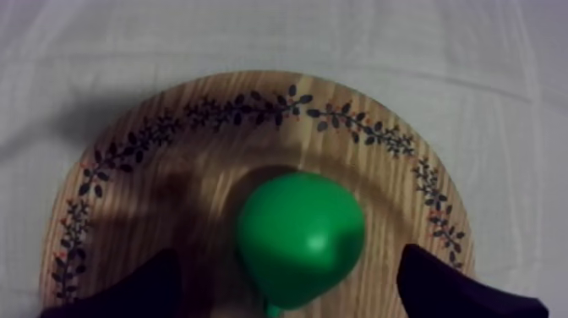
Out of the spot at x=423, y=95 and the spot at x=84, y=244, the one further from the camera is the spot at x=423, y=95.
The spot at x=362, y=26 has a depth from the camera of 240 millimeters.
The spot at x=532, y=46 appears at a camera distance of 283 millimeters.
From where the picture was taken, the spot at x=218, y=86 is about 205 millimeters away.
